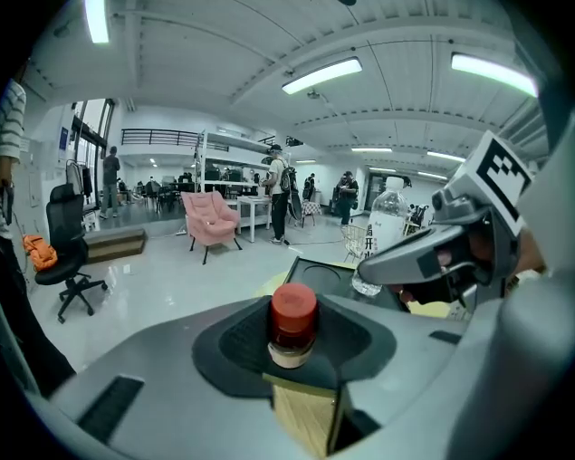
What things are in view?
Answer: Clear plastic bottle, red-capped object, grippers, dark tray, pink armchair, black office chair, people
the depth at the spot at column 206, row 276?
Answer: 1.35 metres
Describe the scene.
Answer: A large, bright indoor space with a white ceiling and strip lights is seen through a wide-angle lens. In front, a gripper is near a red-topped object, and a second gripper on the right is beside a clear plastic bottle. Chairs, tables and several standing people are in the background.
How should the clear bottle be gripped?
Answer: Gently around its body, without squeezing hard
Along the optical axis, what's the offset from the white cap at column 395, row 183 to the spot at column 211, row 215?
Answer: 1.70 metres
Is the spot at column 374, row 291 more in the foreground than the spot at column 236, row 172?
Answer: Yes
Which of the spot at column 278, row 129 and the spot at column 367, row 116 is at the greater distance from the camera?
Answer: The spot at column 278, row 129
